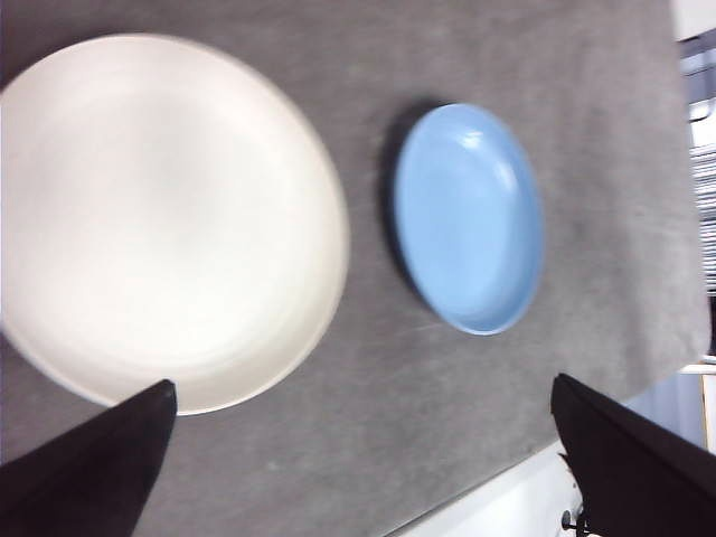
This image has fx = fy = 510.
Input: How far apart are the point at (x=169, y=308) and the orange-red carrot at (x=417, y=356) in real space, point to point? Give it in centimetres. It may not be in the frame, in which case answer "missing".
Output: missing
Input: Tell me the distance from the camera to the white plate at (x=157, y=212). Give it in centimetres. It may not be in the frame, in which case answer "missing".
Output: about 28.5 cm
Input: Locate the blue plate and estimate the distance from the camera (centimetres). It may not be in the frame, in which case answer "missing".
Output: (x=470, y=219), 46.2 cm
